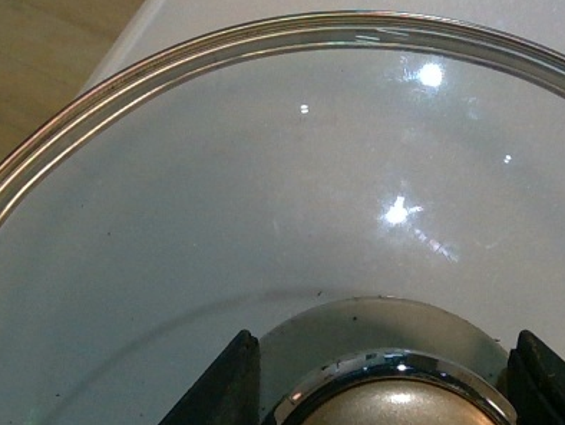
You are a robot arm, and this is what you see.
From the camera's point of view, is the spot at x=224, y=418 or the spot at x=288, y=171 farther away?
Answer: The spot at x=288, y=171
Tell me the distance between the spot at x=43, y=22 and the spot at x=212, y=249. I need it in inches. No need to be exact. Say it as you would aloud.
Answer: Forty-five inches
Going by depth from the camera, is the spot at x=212, y=249 the nearer one relative to the spot at x=43, y=22? True or false?
Answer: True
